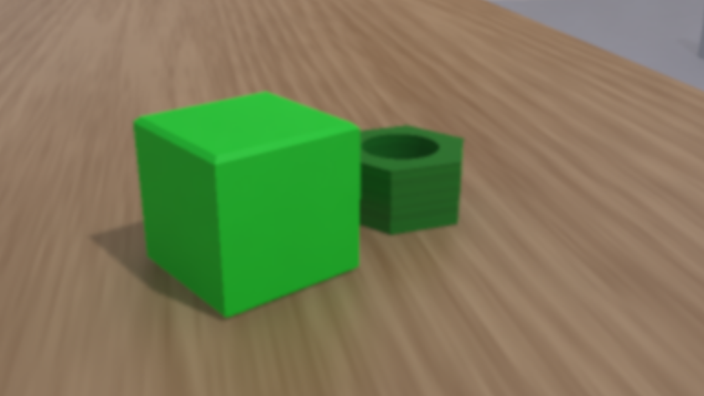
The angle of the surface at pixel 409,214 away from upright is 0°.
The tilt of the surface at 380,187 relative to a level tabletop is 90°.
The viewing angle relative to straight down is 67°.
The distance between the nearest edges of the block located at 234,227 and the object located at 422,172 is 17 mm.
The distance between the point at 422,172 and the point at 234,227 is 68 mm.
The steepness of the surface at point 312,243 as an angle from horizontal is 90°.
